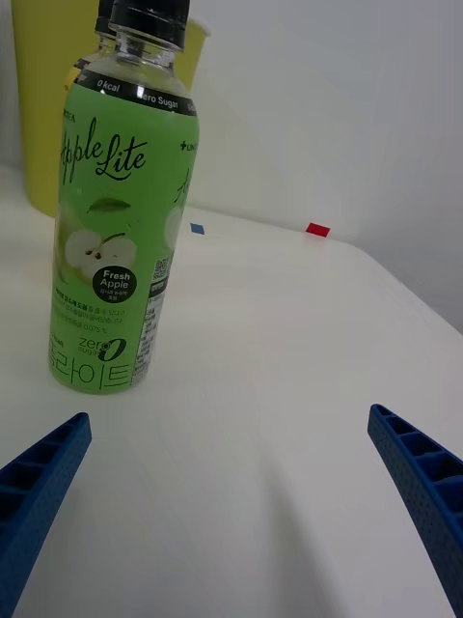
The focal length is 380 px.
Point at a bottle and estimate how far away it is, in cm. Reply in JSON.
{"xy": [130, 142], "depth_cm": 15.7}
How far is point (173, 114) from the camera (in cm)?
16.0
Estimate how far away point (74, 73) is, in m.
0.236
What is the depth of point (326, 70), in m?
0.545
